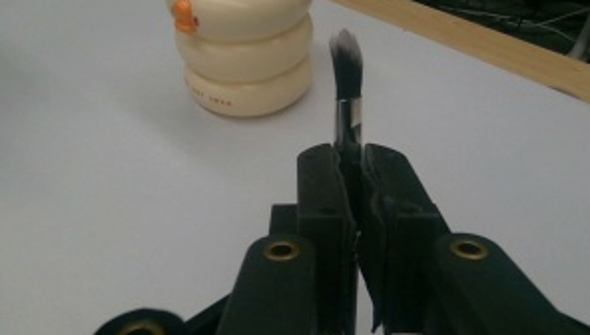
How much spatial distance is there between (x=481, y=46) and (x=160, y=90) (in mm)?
322

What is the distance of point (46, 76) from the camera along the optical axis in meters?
0.379

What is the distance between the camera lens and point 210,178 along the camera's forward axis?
29.4 centimetres

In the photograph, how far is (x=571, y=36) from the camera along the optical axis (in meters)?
1.649

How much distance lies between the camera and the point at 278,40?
0.964ft

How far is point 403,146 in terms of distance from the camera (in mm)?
311

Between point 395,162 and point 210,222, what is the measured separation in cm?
19.2

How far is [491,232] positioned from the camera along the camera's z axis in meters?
0.257

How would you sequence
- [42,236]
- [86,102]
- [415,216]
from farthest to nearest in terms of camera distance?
[86,102], [42,236], [415,216]

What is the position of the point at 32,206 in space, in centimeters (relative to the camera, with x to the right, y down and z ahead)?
(-16.6, 2.5, 28.1)

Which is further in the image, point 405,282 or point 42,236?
point 42,236

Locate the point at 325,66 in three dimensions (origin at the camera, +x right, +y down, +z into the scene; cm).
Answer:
(2.8, -9.0, 38.2)

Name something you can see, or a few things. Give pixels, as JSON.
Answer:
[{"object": "thin black brush", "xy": [345, 80]}]

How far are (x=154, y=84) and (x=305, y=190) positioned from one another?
0.318m

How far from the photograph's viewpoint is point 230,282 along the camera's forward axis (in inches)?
9.47

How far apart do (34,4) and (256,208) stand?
38.2cm

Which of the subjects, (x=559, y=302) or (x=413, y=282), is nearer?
(x=413, y=282)

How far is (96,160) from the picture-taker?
0.308m
